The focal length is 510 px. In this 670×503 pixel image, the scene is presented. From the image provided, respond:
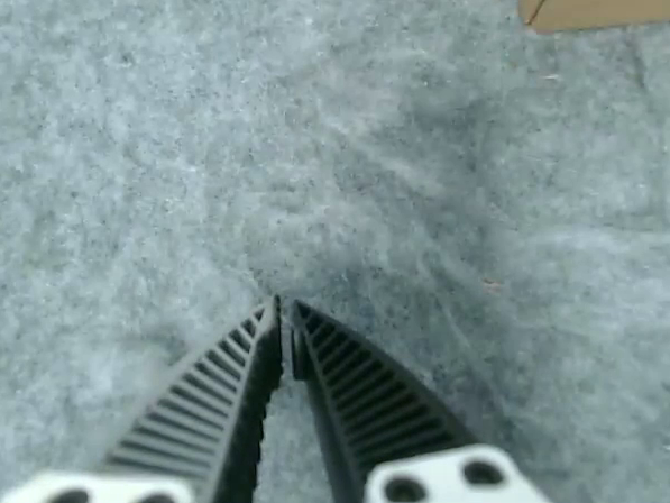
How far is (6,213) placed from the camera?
0.17 metres

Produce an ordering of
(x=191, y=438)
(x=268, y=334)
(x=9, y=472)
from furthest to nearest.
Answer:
(x=9, y=472) → (x=268, y=334) → (x=191, y=438)

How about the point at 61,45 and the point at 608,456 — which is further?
the point at 61,45

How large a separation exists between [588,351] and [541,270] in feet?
0.09

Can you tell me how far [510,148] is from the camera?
171mm

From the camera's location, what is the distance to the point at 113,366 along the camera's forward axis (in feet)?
0.52

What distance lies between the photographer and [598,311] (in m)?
0.15

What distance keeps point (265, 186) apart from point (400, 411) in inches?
3.97

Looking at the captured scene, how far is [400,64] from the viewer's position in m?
0.18

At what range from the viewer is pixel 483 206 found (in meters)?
0.17

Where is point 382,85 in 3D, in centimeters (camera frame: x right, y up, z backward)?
(1.7, 5.8, -17.9)

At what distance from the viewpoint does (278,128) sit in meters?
0.18

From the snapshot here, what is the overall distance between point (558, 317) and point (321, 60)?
11.9 cm

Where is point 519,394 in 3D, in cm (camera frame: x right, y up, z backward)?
(5.4, -4.2, -14.9)

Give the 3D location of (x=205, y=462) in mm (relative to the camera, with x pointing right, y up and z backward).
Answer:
(-21, -34, -81)

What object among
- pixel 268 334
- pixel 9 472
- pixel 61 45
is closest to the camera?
pixel 268 334

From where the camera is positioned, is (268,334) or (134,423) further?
(268,334)

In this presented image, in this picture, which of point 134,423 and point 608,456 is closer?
point 134,423

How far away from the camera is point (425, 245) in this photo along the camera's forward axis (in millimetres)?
162

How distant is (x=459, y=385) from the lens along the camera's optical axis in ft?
0.49

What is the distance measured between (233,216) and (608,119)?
131 millimetres

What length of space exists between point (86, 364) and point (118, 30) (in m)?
0.12

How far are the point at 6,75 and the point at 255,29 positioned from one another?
0.308ft
